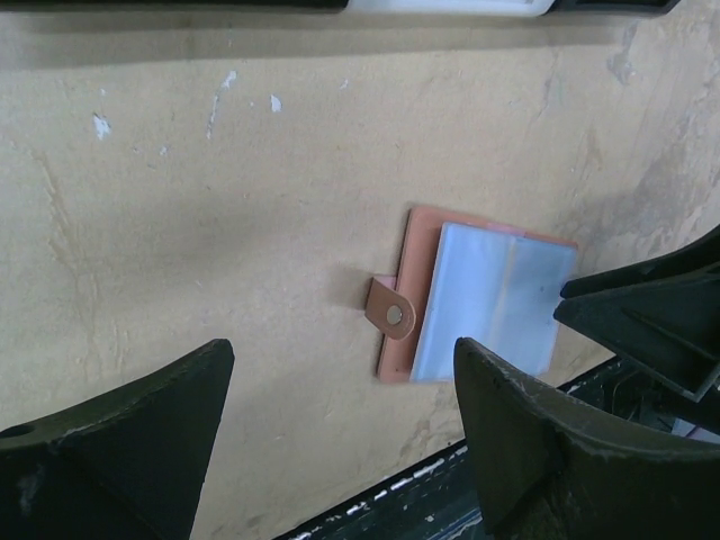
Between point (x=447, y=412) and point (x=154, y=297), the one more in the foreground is point (x=154, y=297).
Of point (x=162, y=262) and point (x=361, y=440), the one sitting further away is point (x=361, y=440).
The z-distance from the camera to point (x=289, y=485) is 24.5 centimetres.
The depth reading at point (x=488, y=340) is 29.1 centimetres.
